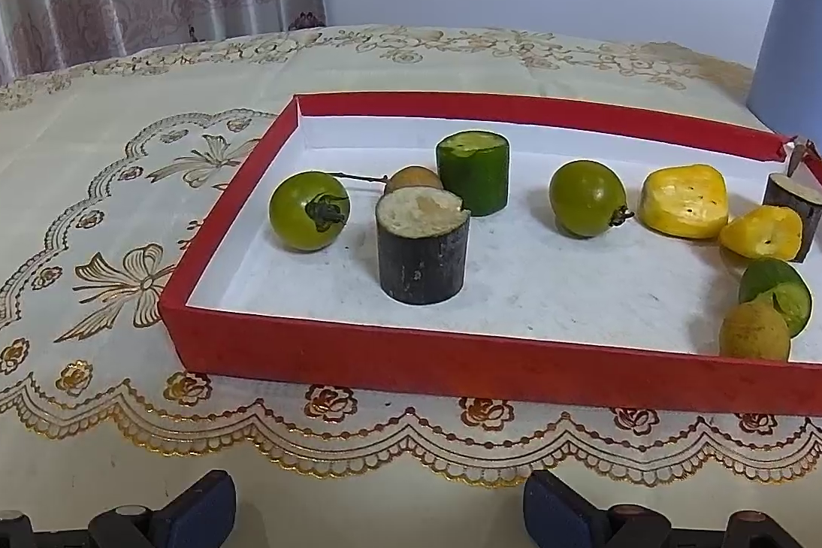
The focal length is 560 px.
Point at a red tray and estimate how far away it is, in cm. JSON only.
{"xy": [216, 337], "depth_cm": 18.1}
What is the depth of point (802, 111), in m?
0.329
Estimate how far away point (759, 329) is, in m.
0.168
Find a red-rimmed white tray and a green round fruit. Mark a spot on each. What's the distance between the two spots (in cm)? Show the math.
Red-rimmed white tray: pixel (612, 321), depth ≈ 20.8 cm
Green round fruit: pixel (308, 205), depth ≈ 22.2 cm
Offset in the image plane ≈ 12.9 cm
Depth offset = 22.2 - 20.8 = 1.4 cm
Straight-line distance = √(offset in the image plane² + depth offset²) = √(12.9² + 1.4²) = 13.0 cm
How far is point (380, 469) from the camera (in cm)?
17.1
